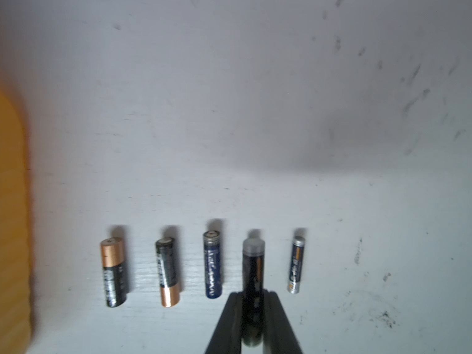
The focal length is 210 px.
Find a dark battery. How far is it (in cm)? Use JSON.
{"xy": [253, 266], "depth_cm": 8.5}
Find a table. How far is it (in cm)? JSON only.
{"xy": [370, 193], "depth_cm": 16.2}
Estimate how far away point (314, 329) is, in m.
0.180
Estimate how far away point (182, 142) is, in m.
0.151
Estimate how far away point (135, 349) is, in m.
0.178
